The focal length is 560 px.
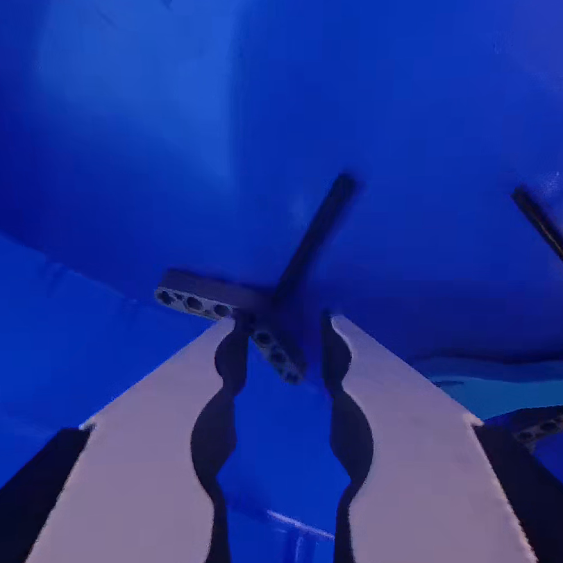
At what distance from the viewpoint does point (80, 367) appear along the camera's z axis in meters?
0.15

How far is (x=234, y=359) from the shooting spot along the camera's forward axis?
0.391 feet

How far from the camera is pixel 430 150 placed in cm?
12.9

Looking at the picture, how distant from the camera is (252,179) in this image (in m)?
0.14

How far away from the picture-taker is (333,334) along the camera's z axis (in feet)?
0.42

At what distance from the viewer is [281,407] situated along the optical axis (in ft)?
0.57

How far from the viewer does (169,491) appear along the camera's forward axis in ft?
0.26

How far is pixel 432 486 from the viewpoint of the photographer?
7.9 cm
